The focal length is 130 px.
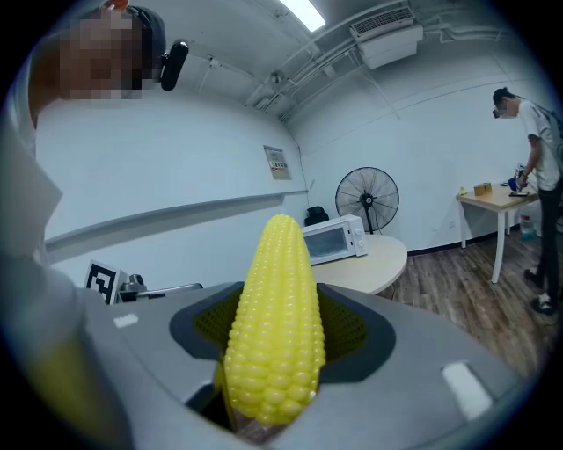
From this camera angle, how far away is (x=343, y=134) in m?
1.818

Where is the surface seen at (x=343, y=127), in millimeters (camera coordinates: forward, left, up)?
(1783, -997, 1514)

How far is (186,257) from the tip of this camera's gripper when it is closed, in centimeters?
125.3

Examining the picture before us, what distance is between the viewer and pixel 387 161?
152.2cm

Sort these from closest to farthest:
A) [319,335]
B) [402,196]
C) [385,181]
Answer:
[319,335], [385,181], [402,196]

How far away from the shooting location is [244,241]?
4.809 feet

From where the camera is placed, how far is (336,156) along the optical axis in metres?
1.997

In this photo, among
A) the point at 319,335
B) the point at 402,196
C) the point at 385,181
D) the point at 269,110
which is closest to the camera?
the point at 319,335

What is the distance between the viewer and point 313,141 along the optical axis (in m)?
2.178

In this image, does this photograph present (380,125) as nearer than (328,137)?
Yes

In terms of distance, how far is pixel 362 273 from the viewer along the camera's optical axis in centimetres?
60.0

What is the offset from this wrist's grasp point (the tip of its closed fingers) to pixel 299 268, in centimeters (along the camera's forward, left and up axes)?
(-1.4, -2.0, 1.8)

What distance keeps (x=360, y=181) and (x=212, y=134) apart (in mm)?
1797

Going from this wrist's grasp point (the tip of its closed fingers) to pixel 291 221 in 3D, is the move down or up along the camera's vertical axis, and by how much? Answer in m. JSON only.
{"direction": "up", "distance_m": 0.052}

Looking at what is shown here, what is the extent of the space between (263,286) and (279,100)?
8.933 ft

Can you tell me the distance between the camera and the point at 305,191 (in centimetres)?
235.0

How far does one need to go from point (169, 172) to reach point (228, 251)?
3.048 ft

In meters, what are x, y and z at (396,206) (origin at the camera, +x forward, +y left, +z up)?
(1.274, -1.341, 0.165)

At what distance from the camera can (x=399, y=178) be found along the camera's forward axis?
4.825 ft

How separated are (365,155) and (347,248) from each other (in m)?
1.691

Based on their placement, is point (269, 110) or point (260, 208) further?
point (269, 110)

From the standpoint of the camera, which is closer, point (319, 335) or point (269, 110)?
point (319, 335)

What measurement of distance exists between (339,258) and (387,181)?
1186mm

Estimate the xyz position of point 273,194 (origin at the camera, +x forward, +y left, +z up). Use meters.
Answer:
(1.771, 0.121, 0.357)

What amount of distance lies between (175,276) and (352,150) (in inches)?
106.73

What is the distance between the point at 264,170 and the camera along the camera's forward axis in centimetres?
169.6

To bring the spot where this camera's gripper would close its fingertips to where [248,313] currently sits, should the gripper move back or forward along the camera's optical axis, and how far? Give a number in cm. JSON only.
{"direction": "back", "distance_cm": 4.0}
